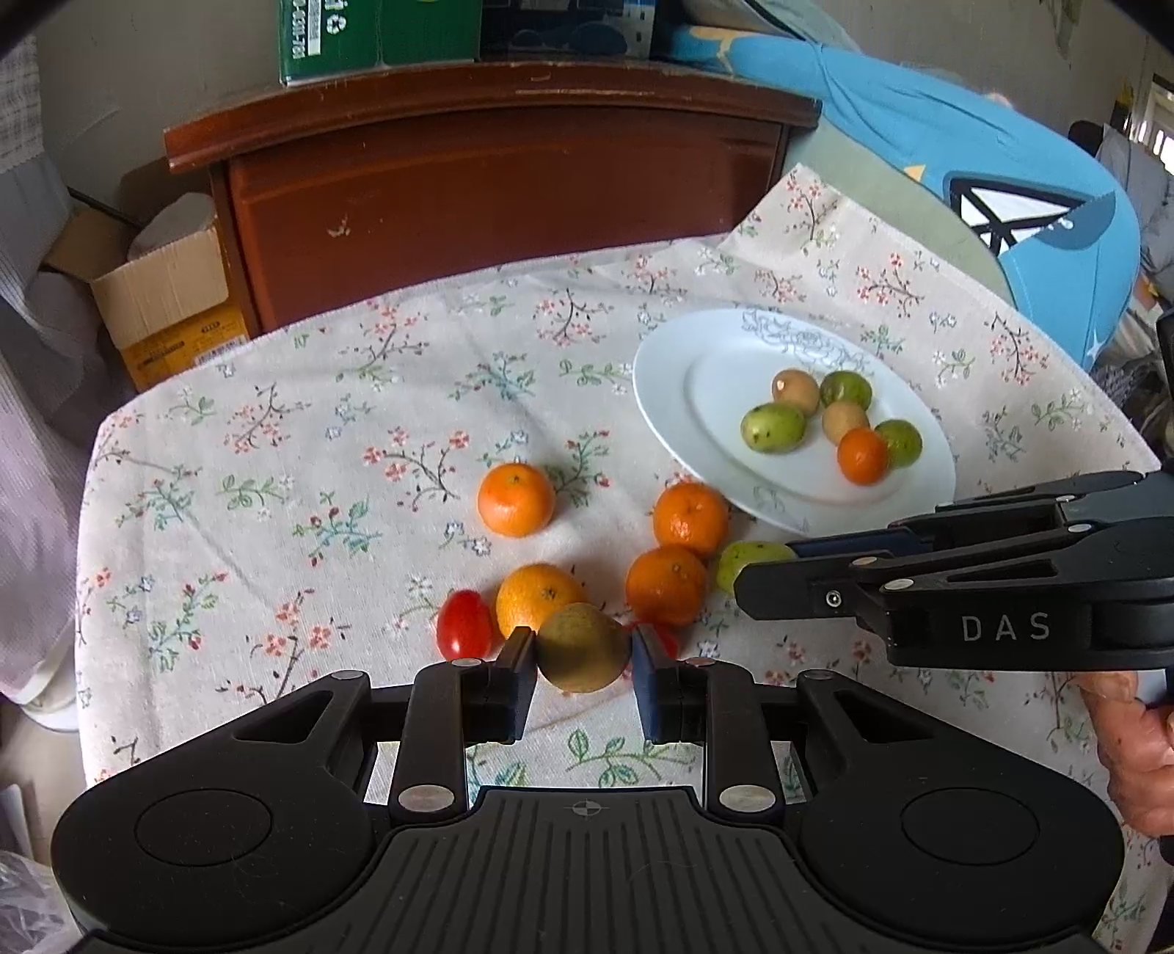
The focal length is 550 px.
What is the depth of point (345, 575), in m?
0.216
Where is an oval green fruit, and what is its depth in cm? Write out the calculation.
Location: (772, 428)
Edges: (773, 403), (773, 453)
Apparent span = 453 − 403 = 50 px
Actual span ≈ 2.6 cm
Distance = focal length × actual span / apparent span = 550 × 2.6 / 50 = 28.6 cm
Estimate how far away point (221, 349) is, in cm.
41.3
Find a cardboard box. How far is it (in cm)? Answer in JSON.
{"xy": [165, 306], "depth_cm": 33.3}
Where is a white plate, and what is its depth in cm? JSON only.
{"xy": [703, 369], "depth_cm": 32.1}
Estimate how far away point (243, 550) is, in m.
0.216
